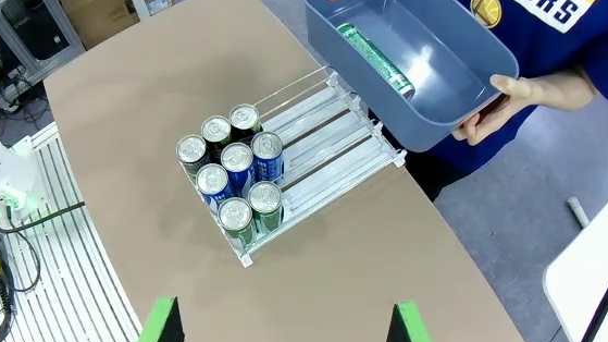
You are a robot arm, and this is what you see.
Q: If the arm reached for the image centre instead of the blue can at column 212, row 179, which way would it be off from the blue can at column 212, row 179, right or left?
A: Right.
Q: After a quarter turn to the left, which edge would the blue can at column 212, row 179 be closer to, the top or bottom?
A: Bottom.
